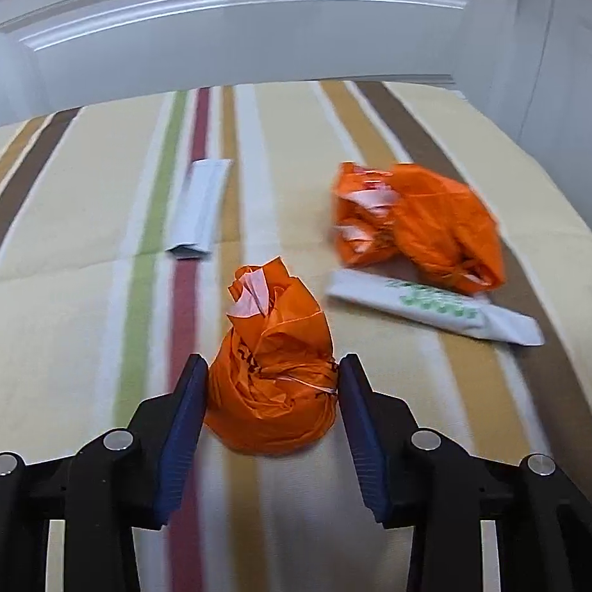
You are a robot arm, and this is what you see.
Were the photo reflected across its horizontal midline, where would the folded white paper at column 200, row 213 end up, left or right?
Answer:
left
Splitting the image down the middle and listing items per half, on which half's list, right or left, does the folded white paper at column 200, row 213 appear?
Answer:
left
Suppose I mirror this picture across its horizontal axis. Would the larger crumpled orange bag at column 427, row 226 then appear on the right or left?
Answer:
right
